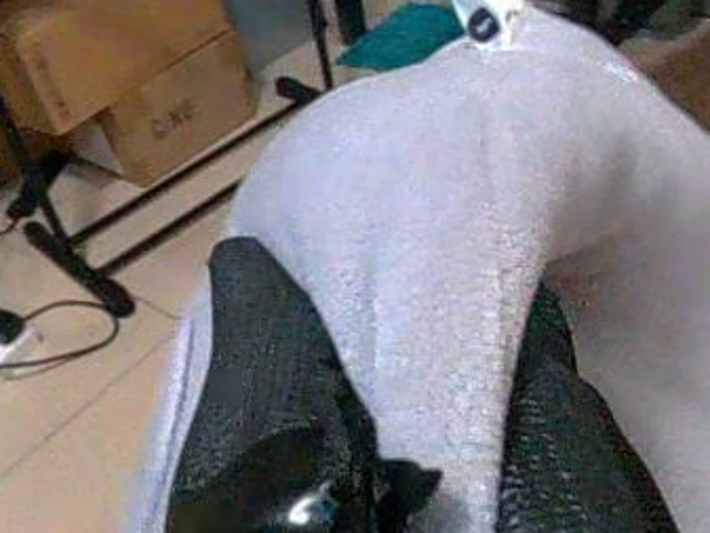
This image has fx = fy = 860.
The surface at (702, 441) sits 11.3 centimetres from the camera.
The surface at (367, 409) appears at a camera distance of 6.5 centimetres.
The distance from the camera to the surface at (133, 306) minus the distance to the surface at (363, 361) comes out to 131.6 centimetres.
